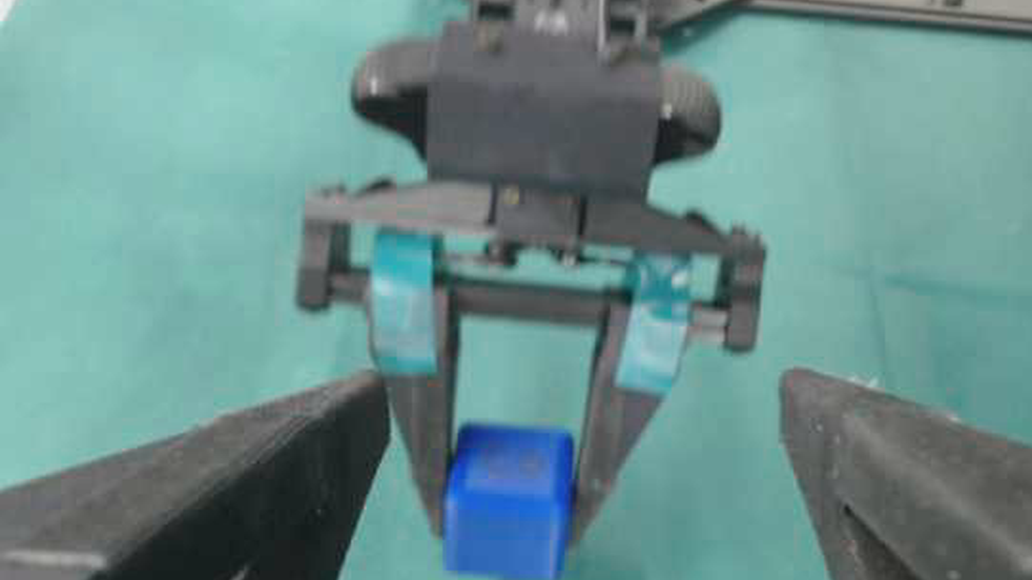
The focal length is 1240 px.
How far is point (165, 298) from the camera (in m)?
0.513
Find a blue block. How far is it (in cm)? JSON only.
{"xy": [510, 474], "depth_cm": 34.7}
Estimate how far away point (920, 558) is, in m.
0.110
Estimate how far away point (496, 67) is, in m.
0.281
